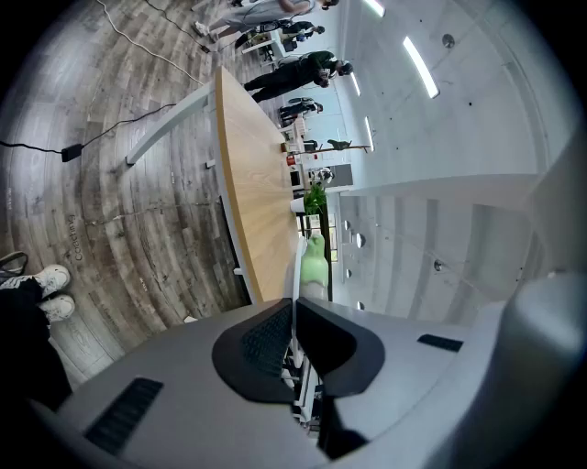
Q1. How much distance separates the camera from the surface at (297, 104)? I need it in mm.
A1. It's about 3479 millimeters away.

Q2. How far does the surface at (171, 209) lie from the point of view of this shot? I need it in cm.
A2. Close to 69.5 centimeters.

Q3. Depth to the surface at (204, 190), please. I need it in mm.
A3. That's 967 millimeters.

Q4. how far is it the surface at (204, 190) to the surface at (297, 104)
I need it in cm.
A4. About 462.2 centimeters apart.

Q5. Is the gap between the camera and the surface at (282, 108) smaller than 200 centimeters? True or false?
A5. False.

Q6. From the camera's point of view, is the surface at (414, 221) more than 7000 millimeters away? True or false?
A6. False.

